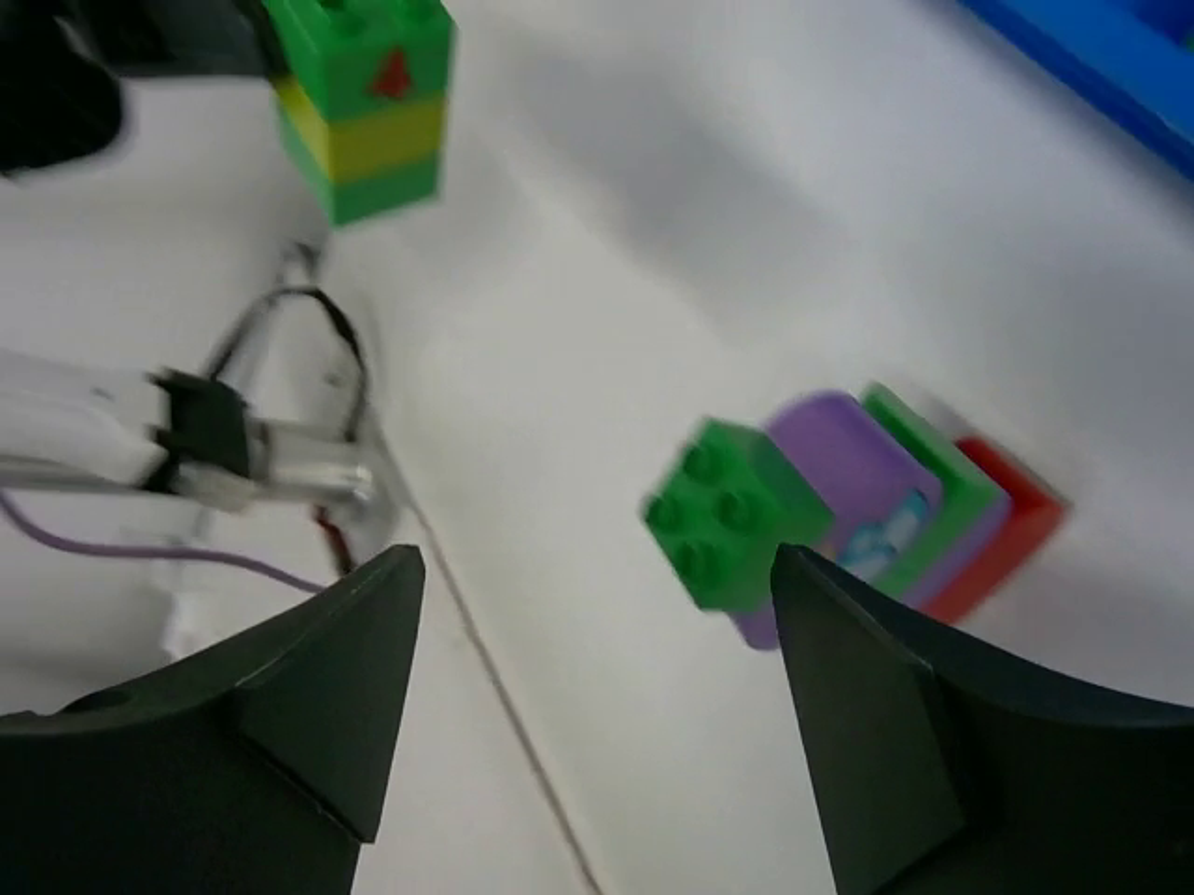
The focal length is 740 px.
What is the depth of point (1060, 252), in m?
0.236
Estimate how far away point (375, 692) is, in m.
0.118
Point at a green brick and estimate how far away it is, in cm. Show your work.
Position in the image: (732, 502)
Edge pixels: (677, 574), (784, 457)
Apparent size = √((784 - 677)² + (574 - 457)²) = 159 px
Actual size ≈ 3.6 cm
Depth = focal length × actual size / apparent size = 740 × 3.6 / 159 = 16.8 cm
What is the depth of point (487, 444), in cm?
48.0
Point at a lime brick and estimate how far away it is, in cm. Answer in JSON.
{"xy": [346, 47], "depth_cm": 14.9}
